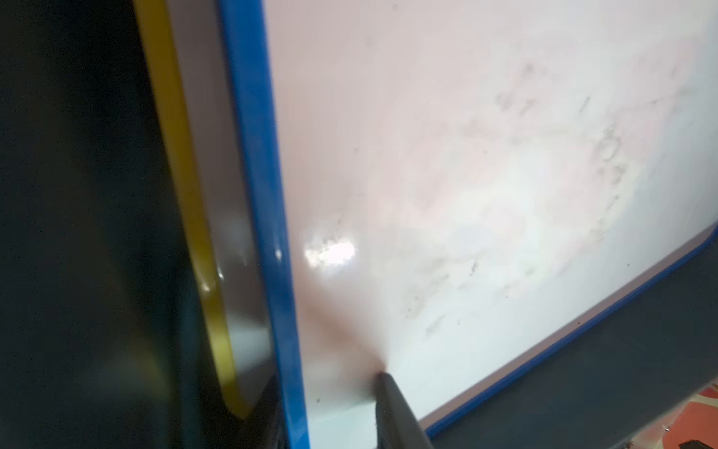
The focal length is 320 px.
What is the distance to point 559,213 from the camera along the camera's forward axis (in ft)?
0.33

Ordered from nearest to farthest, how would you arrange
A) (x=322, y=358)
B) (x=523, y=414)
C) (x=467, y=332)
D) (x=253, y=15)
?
(x=253, y=15) → (x=322, y=358) → (x=467, y=332) → (x=523, y=414)

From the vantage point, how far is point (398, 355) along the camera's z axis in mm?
102

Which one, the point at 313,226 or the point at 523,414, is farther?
the point at 523,414

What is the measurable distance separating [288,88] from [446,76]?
0.099ft

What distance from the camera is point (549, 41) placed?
6.8 centimetres

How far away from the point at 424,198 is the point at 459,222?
0.047ft

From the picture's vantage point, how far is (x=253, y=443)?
6.9 centimetres

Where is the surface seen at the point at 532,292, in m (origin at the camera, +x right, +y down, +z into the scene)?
(0.058, 0.021, 0.116)

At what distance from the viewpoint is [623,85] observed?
0.282 ft

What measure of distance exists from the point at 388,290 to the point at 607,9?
0.08 metres

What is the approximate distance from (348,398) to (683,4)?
130mm

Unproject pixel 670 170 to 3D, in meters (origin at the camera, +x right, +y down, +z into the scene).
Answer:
(0.105, -0.018, 0.118)

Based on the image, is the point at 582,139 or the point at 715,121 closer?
the point at 582,139

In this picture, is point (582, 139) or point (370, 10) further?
point (582, 139)

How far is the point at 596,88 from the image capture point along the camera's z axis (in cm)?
8.1

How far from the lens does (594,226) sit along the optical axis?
11.2 centimetres

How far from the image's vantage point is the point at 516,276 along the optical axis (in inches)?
4.19

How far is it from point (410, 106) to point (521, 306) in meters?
0.09

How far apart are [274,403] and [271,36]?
0.08 m

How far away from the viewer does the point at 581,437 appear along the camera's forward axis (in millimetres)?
132

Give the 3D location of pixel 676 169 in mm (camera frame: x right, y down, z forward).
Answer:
(108, -18, 120)

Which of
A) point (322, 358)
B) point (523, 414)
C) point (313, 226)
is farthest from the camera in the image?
point (523, 414)
